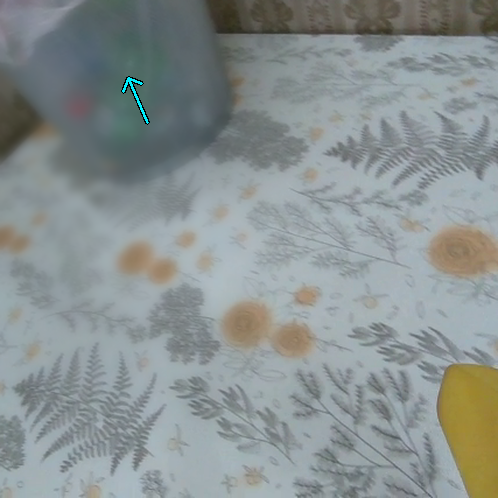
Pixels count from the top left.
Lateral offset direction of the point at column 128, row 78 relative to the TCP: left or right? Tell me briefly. The point at column 128, row 78? left.
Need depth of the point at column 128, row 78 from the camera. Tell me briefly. Approximately 43.0 cm.
